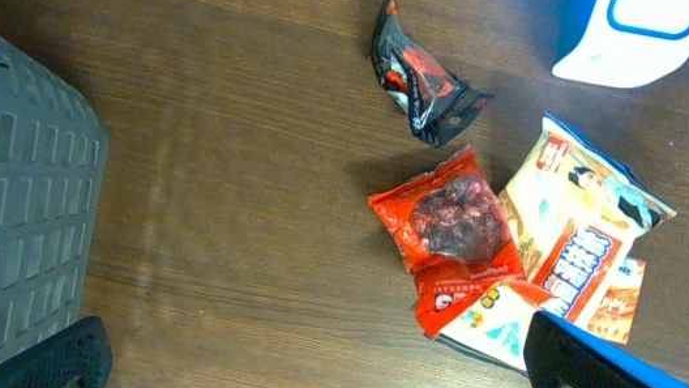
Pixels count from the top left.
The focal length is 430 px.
Operator: Give me the range from the camera to the surface at <78, 186>.
Robot: Approximately 30.9 cm
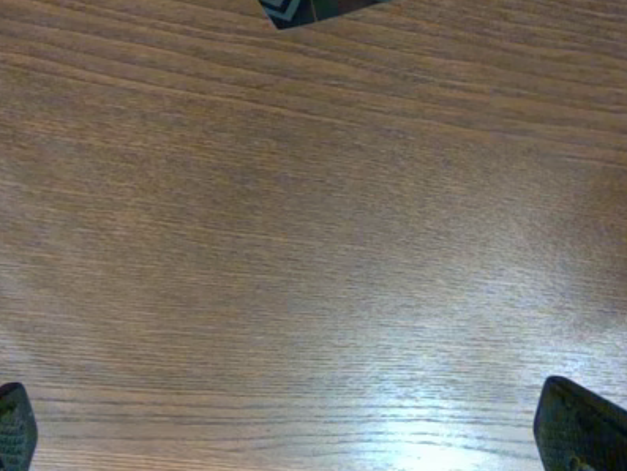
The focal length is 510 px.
Operator: Give me the range from the camera to the surface at <296, 192>.
Robot: Approximately 21.8 cm
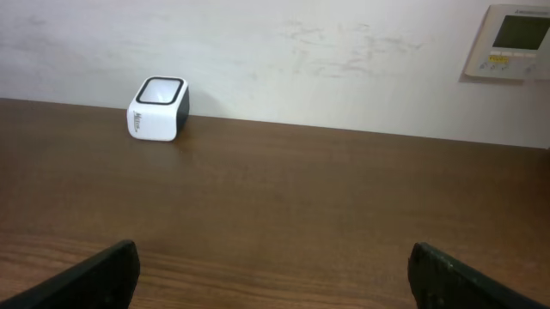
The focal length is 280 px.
Operator: Give me the range from the camera to the surface at <412, 197>.
Robot: Approximately 41.8 cm
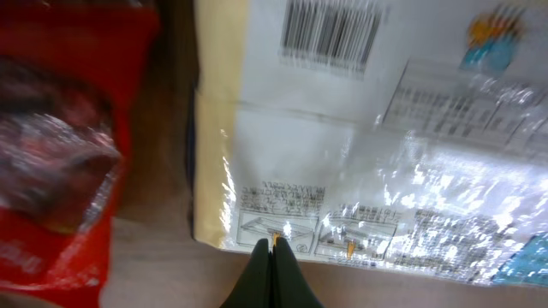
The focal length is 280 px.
Operator: Give me the range from the camera to the surface at <388, 125>.
Robot: Approximately 12.0 cm
